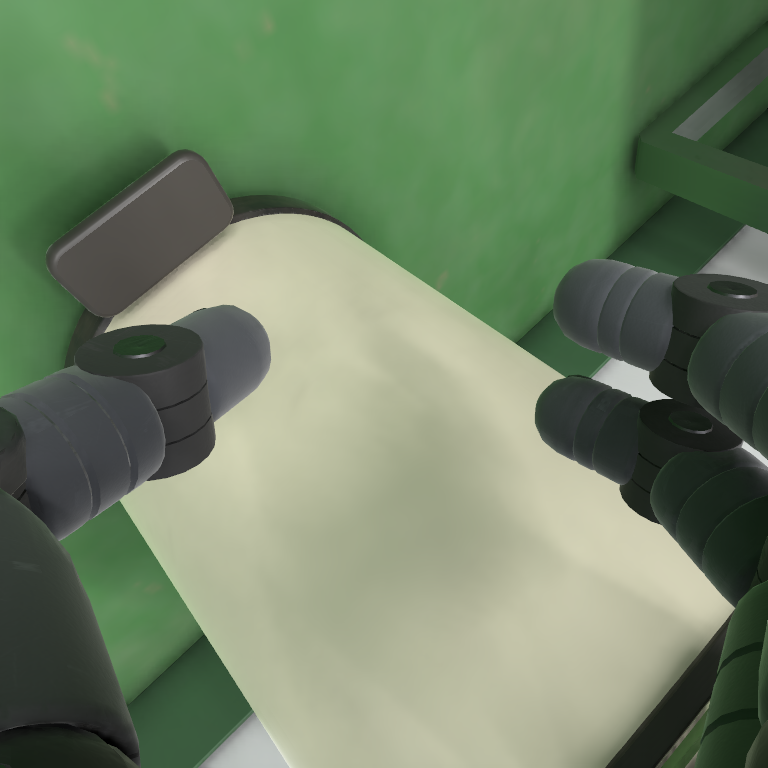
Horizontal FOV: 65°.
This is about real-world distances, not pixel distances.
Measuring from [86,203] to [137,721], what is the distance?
1.784ft

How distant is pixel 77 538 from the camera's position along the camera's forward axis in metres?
0.456

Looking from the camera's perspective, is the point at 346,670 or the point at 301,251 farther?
the point at 301,251

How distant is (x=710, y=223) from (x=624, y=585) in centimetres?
73.8

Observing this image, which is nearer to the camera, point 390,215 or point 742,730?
point 742,730

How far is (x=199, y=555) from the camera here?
0.922ft

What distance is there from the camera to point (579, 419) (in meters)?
0.143

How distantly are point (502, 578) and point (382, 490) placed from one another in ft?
0.185

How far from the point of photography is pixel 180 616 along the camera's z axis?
608 mm

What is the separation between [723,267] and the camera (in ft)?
2.496

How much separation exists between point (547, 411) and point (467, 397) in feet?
0.370

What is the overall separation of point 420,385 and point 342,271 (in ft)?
0.321

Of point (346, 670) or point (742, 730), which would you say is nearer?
point (742, 730)

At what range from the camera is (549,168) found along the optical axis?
1.955 feet

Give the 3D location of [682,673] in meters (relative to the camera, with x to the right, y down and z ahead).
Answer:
(0.090, 0.088, 0.184)

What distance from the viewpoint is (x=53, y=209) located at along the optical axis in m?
0.315

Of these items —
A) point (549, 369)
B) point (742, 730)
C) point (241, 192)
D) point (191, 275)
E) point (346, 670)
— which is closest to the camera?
point (742, 730)

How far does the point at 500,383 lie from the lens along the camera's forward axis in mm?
272

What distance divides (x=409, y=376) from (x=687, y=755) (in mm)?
164

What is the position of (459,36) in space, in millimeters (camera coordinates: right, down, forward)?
(53, -246, 429)

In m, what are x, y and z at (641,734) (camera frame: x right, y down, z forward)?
(0.075, 0.102, 0.176)

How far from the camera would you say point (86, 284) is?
30.3cm

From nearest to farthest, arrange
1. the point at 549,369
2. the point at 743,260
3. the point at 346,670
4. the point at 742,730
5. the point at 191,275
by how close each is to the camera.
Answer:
the point at 742,730, the point at 346,670, the point at 549,369, the point at 191,275, the point at 743,260
